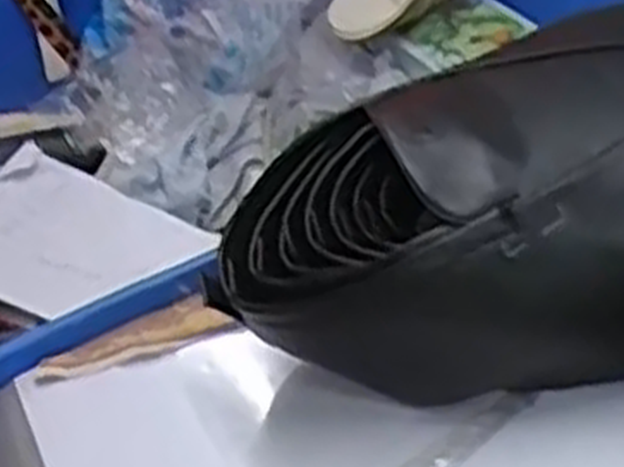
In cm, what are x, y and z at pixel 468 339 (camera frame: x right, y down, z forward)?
(6.5, 4.4, 49.1)

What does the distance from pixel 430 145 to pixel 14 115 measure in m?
0.54

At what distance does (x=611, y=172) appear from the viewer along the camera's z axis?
0.47 metres

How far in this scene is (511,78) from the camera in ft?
1.66

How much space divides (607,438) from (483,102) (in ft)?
0.48

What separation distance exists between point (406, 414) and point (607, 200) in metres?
0.12

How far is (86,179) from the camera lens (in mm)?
877

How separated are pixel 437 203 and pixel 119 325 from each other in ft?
0.61

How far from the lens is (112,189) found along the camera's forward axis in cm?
86.9

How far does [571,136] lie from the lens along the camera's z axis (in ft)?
1.56

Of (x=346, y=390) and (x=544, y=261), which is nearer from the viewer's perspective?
(x=544, y=261)

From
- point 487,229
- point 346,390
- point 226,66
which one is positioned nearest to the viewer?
point 487,229

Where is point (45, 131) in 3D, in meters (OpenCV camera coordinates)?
(-0.203, -0.078, 0.908)

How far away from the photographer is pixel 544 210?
0.47 m

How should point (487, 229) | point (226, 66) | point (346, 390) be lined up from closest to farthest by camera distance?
point (487, 229) → point (346, 390) → point (226, 66)

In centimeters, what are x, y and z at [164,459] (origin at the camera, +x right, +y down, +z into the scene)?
(-6.1, 9.4, 49.3)

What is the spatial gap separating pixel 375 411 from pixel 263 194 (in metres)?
0.10

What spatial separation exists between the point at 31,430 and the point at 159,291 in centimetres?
9.0

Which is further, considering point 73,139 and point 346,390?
point 73,139

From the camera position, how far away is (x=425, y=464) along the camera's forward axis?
18.92 inches

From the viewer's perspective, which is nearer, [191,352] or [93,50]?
[191,352]

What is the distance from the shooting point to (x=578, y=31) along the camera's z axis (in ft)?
1.78

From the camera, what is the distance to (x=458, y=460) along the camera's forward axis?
0.48 metres
